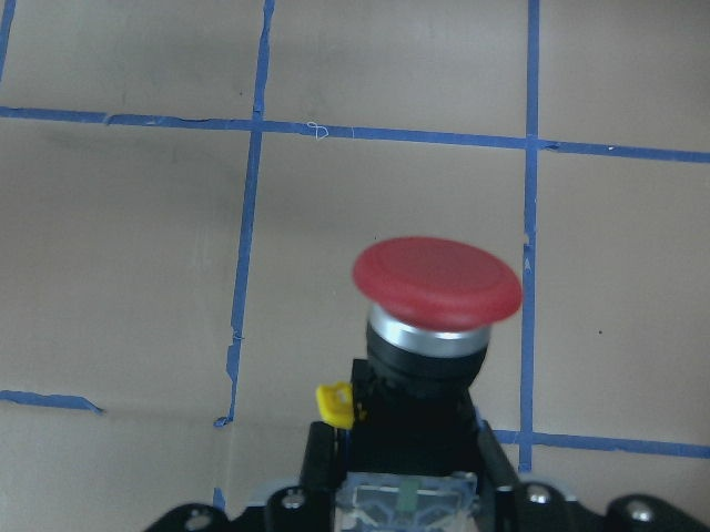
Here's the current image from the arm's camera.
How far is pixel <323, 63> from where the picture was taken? 18.1 in.
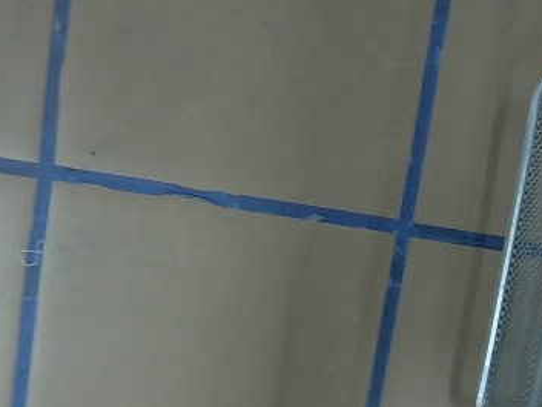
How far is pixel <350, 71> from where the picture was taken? 18.4 in.
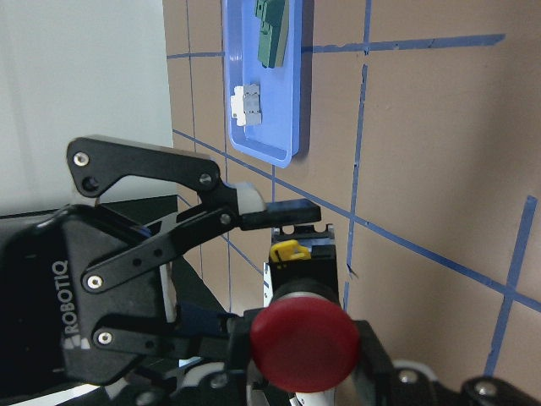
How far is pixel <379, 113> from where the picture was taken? 20.1 in.
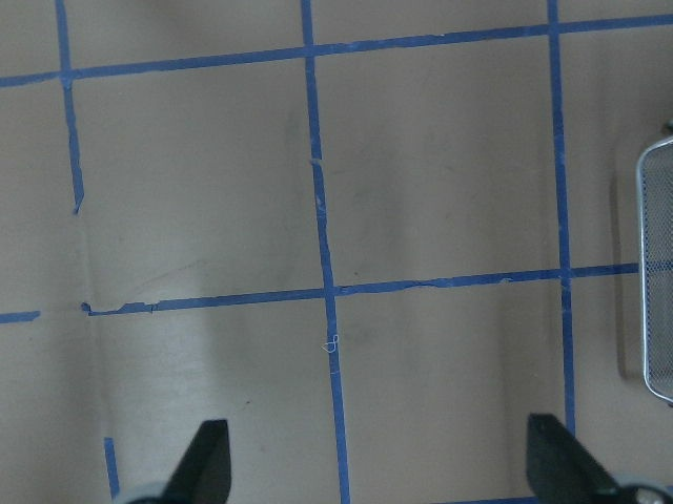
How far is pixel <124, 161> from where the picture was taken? 19.4 in.
